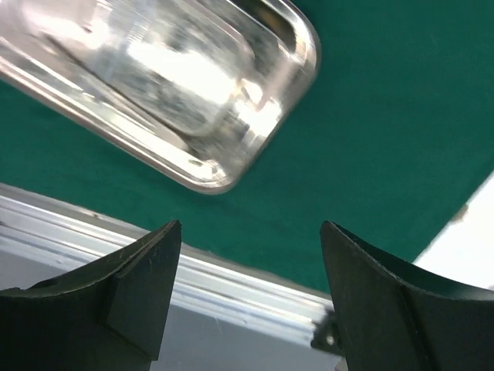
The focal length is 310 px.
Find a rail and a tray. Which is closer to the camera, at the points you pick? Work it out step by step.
Rail: at (232, 286), depth ≈ 35.2 cm
Tray: at (170, 85), depth ≈ 23.3 cm
Compare the depths: 23.3 < 35.2
Closer: tray
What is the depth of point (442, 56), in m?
0.200
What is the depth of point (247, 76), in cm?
22.2
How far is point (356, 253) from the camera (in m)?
0.098
